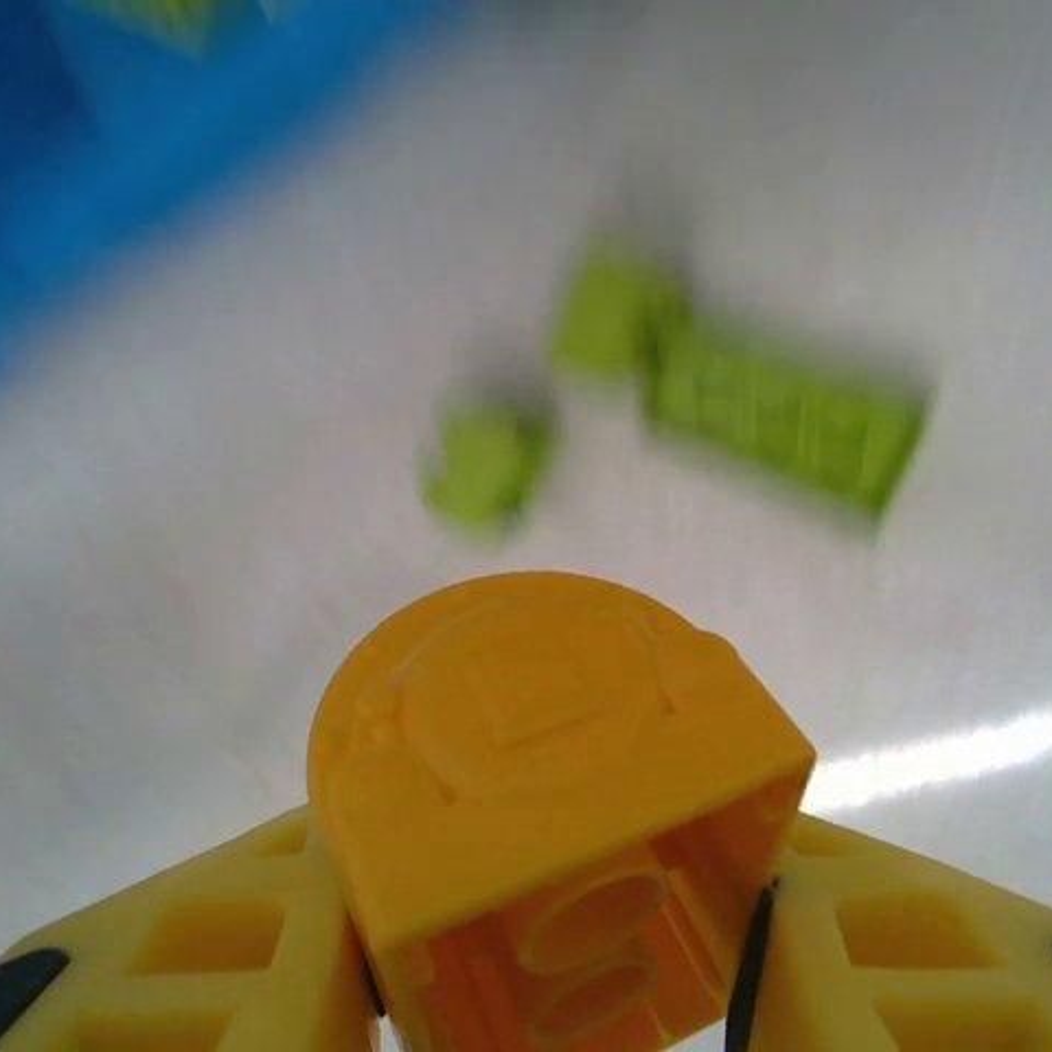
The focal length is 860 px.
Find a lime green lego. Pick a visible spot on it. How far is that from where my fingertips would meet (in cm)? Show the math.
Where the fingertips would meet: at (555, 853), depth ~ 9.3 cm
Lime green lego: at (831, 428), depth ~ 20.3 cm
Ahead = object depth - fingertip depth = 20.3 - 9.3 = 11.0 cm
Right of the fingertips ~ 6.7 cm
Down from the fingertips ~ -5.9 cm
Total distance = sqrt(ahead**2 + right**2 + down**2) = sqrt(11.0**2 + 6.7**2 + (-5.9)**2) = 14.2 cm
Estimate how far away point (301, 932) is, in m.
0.065
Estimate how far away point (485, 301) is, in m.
0.239
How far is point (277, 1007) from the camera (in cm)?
5.6
